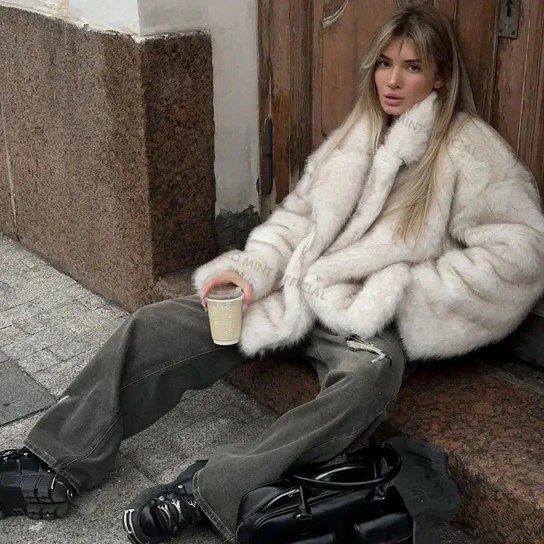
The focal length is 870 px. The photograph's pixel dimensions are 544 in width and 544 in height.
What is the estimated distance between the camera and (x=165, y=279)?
364 cm

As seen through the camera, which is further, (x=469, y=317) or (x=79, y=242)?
(x=79, y=242)

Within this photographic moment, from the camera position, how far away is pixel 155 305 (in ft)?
9.32

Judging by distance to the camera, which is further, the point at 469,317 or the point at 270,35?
the point at 270,35

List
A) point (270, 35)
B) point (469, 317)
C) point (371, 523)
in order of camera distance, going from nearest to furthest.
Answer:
point (371, 523) → point (469, 317) → point (270, 35)

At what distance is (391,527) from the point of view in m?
2.22

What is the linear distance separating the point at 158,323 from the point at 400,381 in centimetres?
79

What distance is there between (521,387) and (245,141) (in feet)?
5.18

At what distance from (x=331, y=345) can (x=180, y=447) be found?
653mm

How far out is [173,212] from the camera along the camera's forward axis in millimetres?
3580

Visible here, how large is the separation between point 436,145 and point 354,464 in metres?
1.03

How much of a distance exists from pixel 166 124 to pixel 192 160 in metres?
0.19

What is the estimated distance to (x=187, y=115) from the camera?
347 cm

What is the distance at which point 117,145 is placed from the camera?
3.56m

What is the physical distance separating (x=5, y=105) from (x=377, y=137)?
2.23 metres

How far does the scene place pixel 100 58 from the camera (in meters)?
3.49

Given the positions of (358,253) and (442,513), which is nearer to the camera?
(442,513)

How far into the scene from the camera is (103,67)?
3.49 m

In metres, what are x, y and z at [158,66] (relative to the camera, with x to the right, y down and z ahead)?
(-0.43, -0.79, 3.33)

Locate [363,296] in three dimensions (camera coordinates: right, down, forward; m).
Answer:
(0.28, 0.07, 2.63)

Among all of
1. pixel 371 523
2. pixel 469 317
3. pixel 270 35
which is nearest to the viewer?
pixel 371 523

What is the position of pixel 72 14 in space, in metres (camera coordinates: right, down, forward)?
(-0.84, -1.08, 3.68)

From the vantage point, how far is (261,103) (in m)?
3.67
